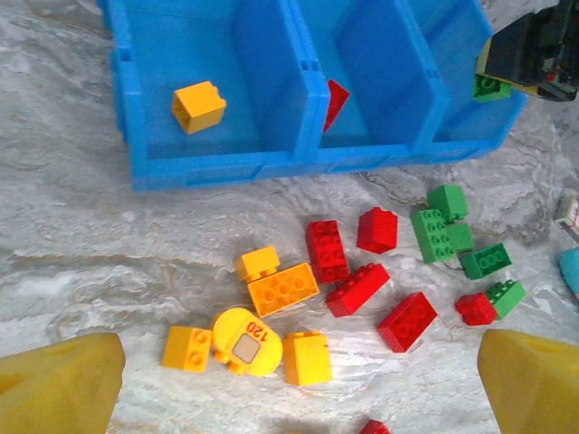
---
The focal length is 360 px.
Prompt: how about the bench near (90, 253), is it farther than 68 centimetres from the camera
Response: nope

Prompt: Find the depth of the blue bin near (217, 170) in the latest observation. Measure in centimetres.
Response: 31.0 centimetres

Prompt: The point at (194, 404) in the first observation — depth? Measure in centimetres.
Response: 28.7 centimetres

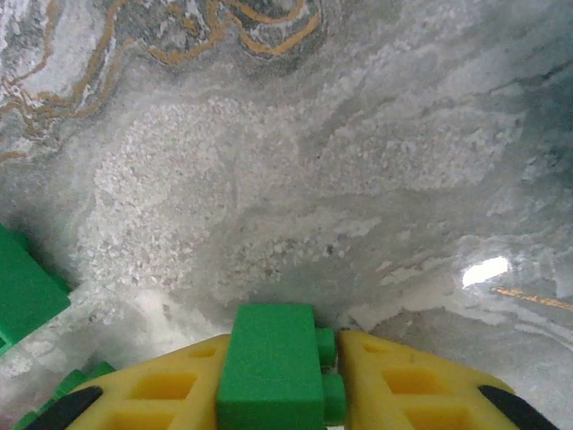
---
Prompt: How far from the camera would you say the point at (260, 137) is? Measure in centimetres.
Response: 8.2 centimetres

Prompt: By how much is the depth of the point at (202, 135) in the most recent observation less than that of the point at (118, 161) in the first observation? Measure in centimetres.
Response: 24.4 centimetres

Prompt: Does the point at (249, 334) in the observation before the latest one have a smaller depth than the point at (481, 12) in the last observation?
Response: nope

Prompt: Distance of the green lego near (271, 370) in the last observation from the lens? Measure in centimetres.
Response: 7.1 centimetres

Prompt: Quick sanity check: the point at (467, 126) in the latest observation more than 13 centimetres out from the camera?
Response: nope

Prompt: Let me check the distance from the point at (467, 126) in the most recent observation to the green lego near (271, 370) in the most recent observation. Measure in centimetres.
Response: 6.4 centimetres

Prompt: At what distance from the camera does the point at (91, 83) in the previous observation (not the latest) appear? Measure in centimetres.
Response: 34.3 centimetres

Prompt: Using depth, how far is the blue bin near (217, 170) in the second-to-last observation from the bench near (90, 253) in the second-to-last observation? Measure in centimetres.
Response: 12.6 centimetres

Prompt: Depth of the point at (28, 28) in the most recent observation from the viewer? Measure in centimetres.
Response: 8.4 centimetres

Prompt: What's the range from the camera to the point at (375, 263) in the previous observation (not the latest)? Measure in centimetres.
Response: 40.3 centimetres

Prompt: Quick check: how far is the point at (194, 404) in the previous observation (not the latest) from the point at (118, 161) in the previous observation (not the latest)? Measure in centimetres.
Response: 22.4 centimetres

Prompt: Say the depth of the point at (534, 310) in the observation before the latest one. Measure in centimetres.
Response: 47.9 centimetres

